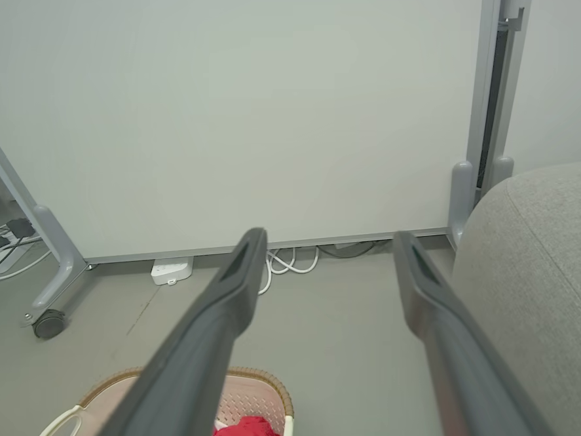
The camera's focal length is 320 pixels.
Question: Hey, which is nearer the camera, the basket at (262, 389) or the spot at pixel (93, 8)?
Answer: the basket at (262, 389)

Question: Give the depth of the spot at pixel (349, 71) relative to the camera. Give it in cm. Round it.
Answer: 54 cm

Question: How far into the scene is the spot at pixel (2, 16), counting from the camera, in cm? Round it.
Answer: 57 cm

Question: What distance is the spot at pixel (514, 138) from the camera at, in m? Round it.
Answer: 0.57 m

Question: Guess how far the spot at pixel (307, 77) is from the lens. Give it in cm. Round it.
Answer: 56 cm

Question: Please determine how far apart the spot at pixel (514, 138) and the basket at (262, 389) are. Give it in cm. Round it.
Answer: 62 cm

